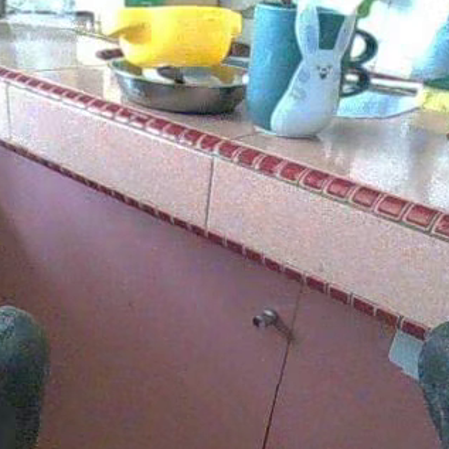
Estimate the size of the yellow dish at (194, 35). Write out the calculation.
Real size ≈ 11.1 cm
Opposite edges: (118, 37), (237, 35)
Size in pixels = √((237 - 118)² + (37 - 35)²) = 119 px
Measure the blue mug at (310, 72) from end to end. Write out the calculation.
Real size ≈ 9.5 cm
Opposite edges: (304, 137), (318, 7)
Size in pixels = √((318 - 304)² + (137 - 7)²) = 131 px
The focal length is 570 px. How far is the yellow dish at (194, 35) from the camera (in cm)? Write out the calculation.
Distance = focal length · real size / size in pixels = 570 · 11.1 / 119 = 53.2 cm
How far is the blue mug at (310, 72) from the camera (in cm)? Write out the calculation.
Distance = focal length · real size / size in pixels = 570 · 9.5 / 131 = 41.3 cm
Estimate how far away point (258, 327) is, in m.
0.541
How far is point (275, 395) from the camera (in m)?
0.572
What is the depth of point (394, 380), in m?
0.467
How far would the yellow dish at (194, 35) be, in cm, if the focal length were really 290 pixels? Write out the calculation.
Distance = focal length · real size / size in pixels = 290 · 11.1 / 119 = 27.1 cm
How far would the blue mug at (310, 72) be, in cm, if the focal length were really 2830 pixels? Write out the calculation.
Distance = focal length · real size / size in pixels = 2830 · 9.5 / 131 = 205.2 cm
